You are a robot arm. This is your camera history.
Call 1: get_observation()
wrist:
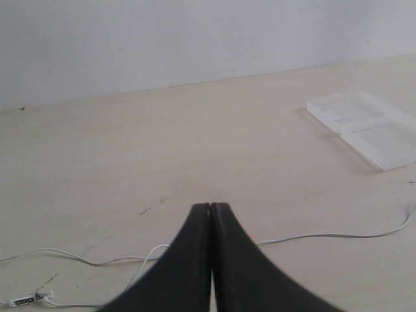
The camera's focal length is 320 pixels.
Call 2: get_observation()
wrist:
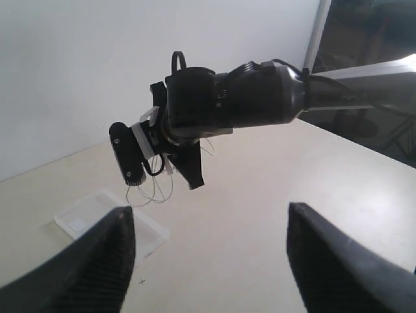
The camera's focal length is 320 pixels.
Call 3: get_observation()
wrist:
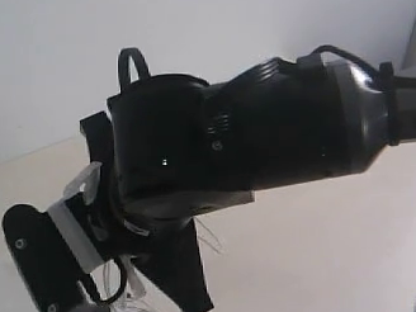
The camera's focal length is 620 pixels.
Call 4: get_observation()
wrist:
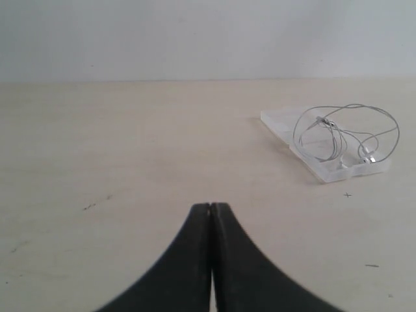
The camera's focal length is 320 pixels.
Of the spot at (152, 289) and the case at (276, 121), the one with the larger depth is the case at (276, 121).
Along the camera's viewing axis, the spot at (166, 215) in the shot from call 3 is 349 millimetres out.
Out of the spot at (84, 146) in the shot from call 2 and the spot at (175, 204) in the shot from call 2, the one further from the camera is the spot at (84, 146) in the shot from call 2.
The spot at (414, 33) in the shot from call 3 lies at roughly 1623 millimetres from the camera.
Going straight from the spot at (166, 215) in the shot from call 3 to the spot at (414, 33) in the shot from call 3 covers 1438 millimetres.
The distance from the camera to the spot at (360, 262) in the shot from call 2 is 77 millimetres.
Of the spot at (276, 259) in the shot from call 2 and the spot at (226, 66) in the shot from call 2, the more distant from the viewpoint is the spot at (226, 66) in the shot from call 2.
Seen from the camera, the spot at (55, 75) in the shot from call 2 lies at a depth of 665 millimetres.
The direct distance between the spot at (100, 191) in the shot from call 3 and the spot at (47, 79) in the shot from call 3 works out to 466 millimetres.
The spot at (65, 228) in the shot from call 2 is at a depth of 585 millimetres.
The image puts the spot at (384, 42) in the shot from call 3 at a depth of 1518 millimetres.
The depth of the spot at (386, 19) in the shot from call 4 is 736 millimetres.
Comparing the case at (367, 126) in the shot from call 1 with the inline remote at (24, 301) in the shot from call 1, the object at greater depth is the case.
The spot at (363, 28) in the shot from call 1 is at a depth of 692 millimetres.
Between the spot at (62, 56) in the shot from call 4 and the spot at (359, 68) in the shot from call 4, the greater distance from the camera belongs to the spot at (359, 68) in the shot from call 4.
